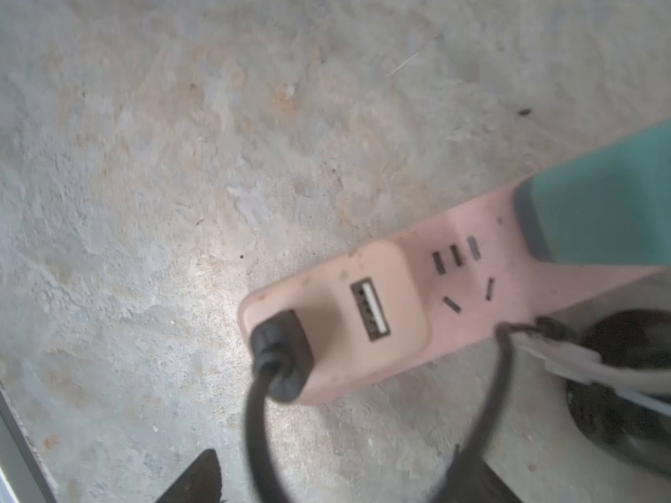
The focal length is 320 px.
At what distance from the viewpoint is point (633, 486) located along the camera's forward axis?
0.434 feet

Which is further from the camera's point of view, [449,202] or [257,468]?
[449,202]

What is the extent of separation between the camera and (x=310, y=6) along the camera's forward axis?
14.4cm

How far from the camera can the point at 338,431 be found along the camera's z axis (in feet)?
0.46

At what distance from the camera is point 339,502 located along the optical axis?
0.14 meters

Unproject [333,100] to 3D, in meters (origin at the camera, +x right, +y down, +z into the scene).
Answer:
(-0.001, -0.059, 0.143)

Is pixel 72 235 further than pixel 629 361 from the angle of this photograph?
Yes

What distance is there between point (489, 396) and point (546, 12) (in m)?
0.15

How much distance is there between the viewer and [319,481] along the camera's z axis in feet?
0.46

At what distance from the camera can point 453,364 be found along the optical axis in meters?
0.14

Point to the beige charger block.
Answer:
(368, 313)

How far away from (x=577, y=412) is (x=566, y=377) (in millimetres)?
14

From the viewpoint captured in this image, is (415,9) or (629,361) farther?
(415,9)

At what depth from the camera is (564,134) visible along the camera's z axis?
13.6cm

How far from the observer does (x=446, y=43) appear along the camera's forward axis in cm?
13.9

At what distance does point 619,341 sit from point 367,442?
0.345ft

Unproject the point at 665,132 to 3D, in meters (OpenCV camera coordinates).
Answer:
(0.064, -0.021, 0.064)
